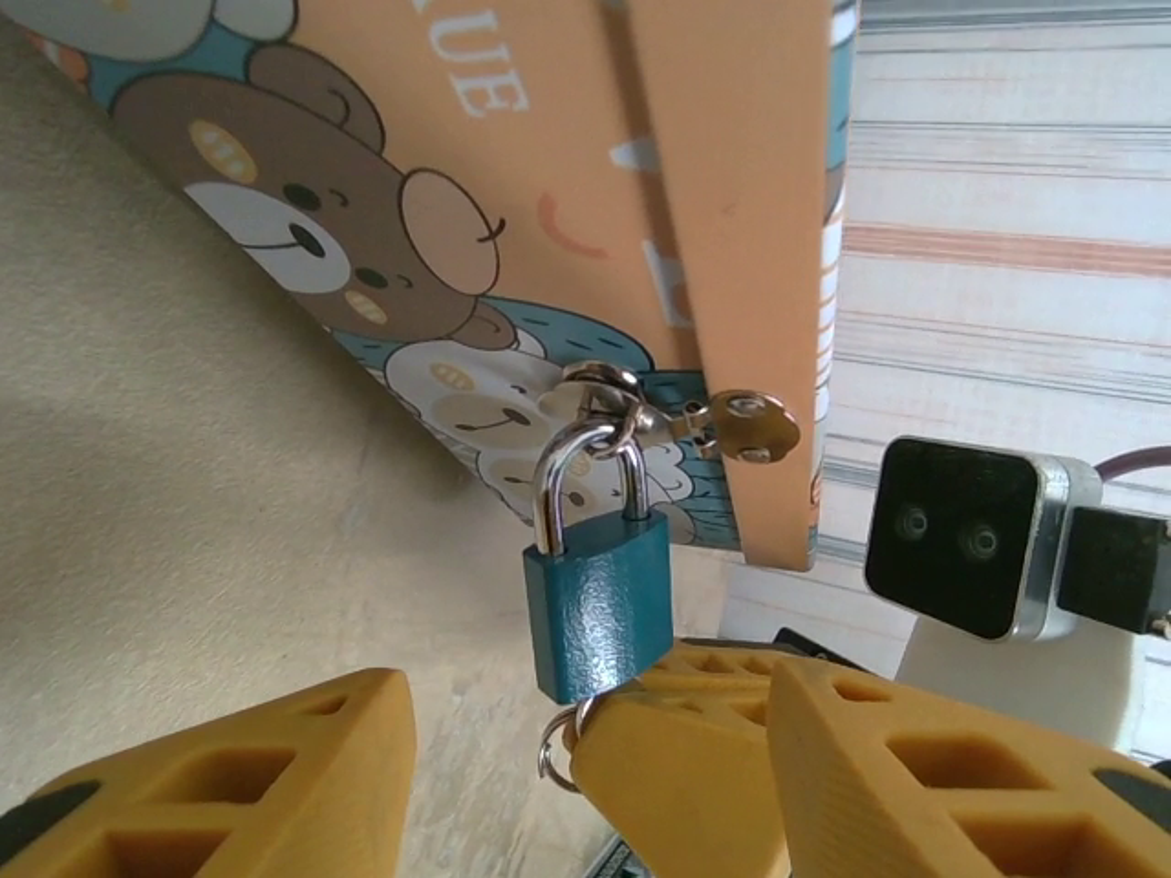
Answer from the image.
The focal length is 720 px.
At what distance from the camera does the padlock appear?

0.107 m.

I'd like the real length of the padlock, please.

0.043 m.

